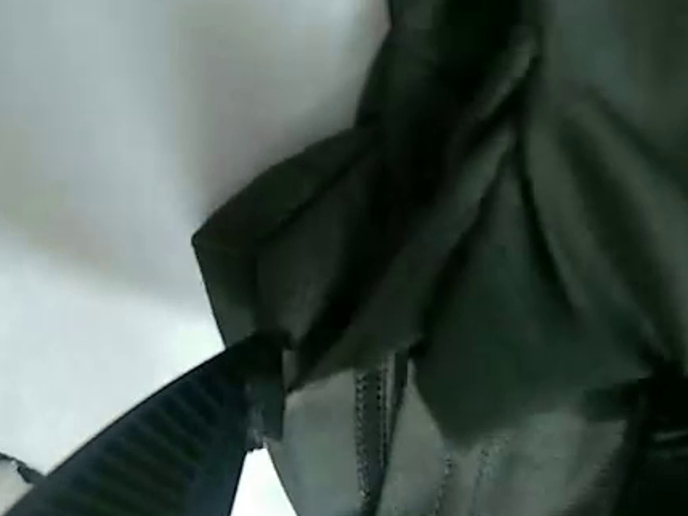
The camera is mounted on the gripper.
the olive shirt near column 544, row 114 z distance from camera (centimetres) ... 9.3
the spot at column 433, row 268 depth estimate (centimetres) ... 10.3
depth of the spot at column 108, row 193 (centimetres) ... 10.9
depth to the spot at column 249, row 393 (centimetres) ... 11.5
